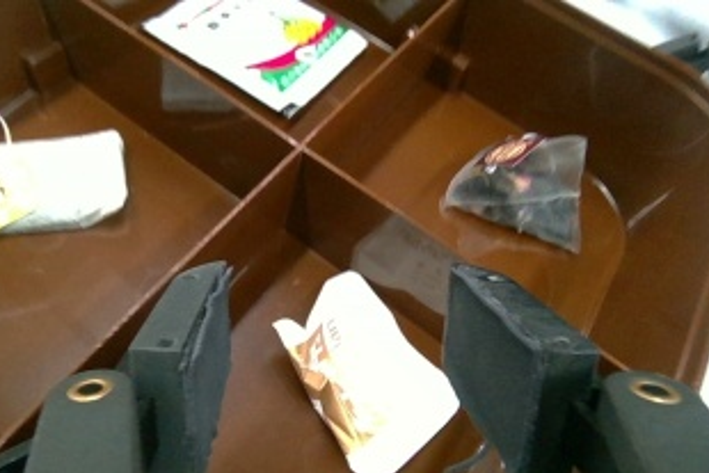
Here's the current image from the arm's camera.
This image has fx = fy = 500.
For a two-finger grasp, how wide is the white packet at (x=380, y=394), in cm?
Probably around 5.4 cm.
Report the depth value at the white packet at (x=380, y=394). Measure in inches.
6.4 in, roughly.
